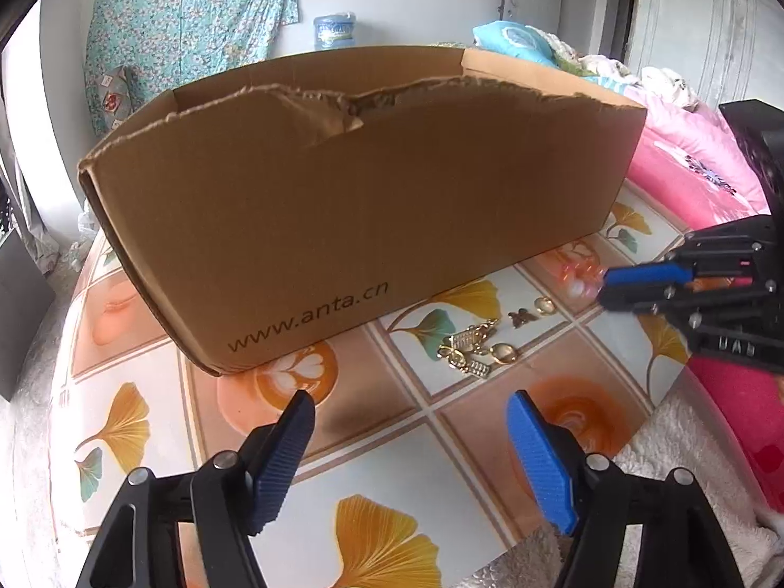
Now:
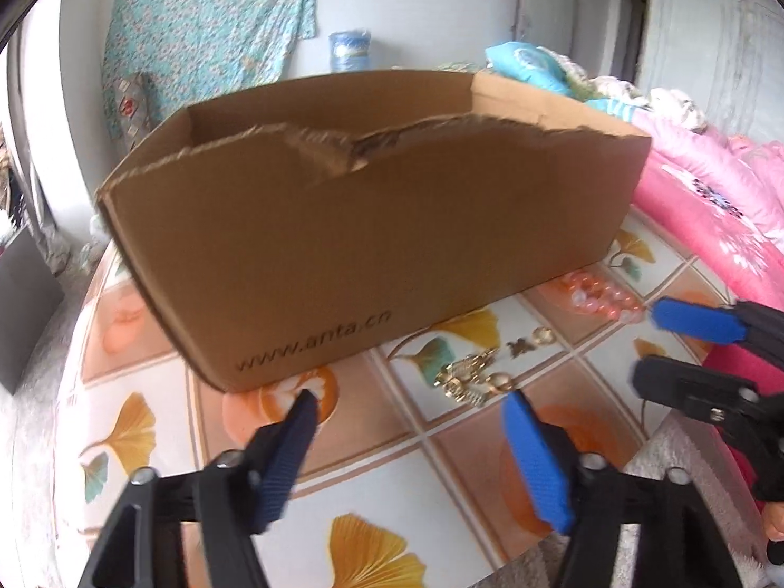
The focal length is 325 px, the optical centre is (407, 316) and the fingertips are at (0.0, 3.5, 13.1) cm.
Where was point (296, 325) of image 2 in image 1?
[291, 301]
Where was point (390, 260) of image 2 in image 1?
[386, 228]
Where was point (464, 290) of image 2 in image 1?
[462, 260]
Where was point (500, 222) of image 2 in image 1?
[498, 190]
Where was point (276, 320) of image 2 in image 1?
[270, 296]
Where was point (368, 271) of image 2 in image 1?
[364, 240]
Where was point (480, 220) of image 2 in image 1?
[477, 186]
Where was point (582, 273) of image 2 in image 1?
[579, 244]
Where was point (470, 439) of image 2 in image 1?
[476, 412]
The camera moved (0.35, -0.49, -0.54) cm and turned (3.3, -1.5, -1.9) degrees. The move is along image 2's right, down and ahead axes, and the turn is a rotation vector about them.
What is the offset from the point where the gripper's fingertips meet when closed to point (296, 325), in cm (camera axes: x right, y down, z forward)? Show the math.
In image 1: (291, 301)
Lens distortion: too large to triangulate
Depth ≈ 13.0 cm
Right of the camera ≈ -4.6 cm
Down from the camera ≈ 0.4 cm
Offset = (right, down, depth) - fingertips = (-4.6, 0.4, 13.0) - (0.0, 3.5, 13.1) = (-4.6, -3.1, -0.1) cm
Between the fingers? no
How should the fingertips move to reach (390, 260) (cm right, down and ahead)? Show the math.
In image 1: (386, 228)
Lens distortion: too large to triangulate
Depth ≈ 12.9 cm
Right of the camera = (x - centre x) * depth / focal length = (390 - 407) * 12.9 / 325 = -0.7 cm
Down from the camera = (y - centre y) * depth / focal length = (260 - 316) * 12.9 / 325 = -2.2 cm
Offset = (right, down, depth) - fingertips = (-0.7, -2.2, 12.9) - (0.0, 3.5, 13.1) = (-0.7, -5.7, -0.2) cm
Between the fingers? no
